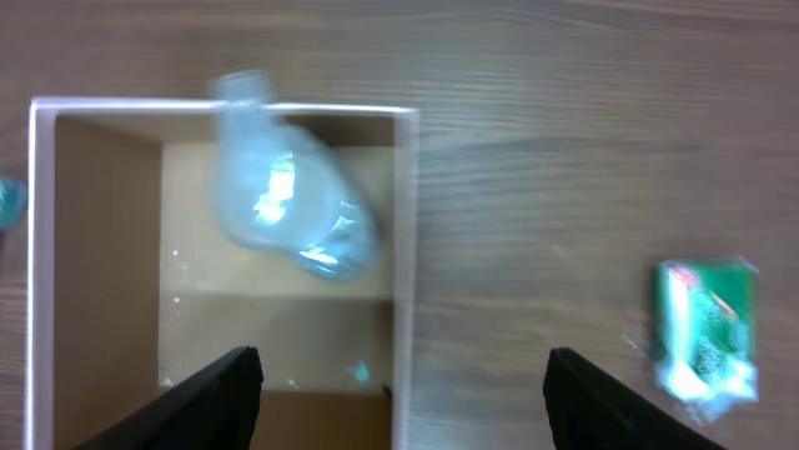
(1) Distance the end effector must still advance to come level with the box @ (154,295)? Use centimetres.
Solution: 17.4 centimetres.
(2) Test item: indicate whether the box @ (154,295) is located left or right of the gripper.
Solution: Left.
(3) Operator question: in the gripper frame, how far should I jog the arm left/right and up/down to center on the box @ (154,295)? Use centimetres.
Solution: Left by 17.9 centimetres, then down by 10.0 centimetres.
